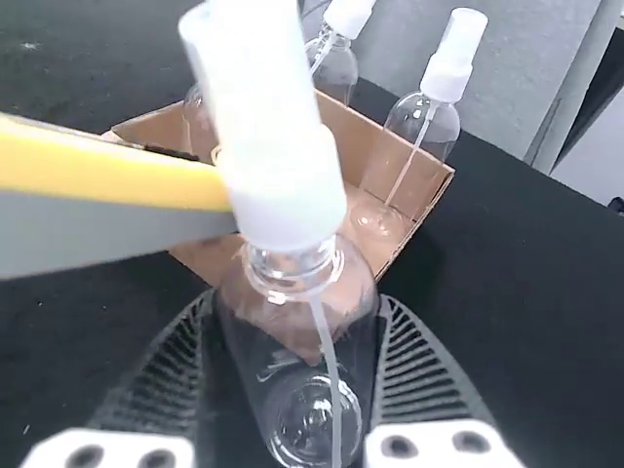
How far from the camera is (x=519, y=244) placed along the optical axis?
0.32 meters

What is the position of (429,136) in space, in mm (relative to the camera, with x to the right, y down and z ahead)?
(68, -51, 245)

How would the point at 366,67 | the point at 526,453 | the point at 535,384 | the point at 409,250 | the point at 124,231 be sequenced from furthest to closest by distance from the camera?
the point at 366,67 → the point at 409,250 → the point at 535,384 → the point at 526,453 → the point at 124,231

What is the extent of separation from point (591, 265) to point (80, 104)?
15.15 inches

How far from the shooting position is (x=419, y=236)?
30.2cm

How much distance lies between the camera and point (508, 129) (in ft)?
2.14

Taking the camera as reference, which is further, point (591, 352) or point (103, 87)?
point (103, 87)

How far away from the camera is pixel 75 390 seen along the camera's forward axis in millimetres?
192

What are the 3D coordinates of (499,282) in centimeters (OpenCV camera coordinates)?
(12.6, 3.5, 29.0)

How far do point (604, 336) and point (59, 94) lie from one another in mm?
404

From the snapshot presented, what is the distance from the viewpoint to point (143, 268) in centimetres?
24.0

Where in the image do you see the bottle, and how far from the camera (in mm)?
(292, 322), 101 mm

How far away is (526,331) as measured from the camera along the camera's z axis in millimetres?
268

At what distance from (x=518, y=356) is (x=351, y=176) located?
0.517 feet

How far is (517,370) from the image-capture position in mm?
248

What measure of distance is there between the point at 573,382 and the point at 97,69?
39.4 cm

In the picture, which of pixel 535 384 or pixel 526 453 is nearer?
pixel 526 453

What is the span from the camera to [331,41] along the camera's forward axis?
25.7 centimetres
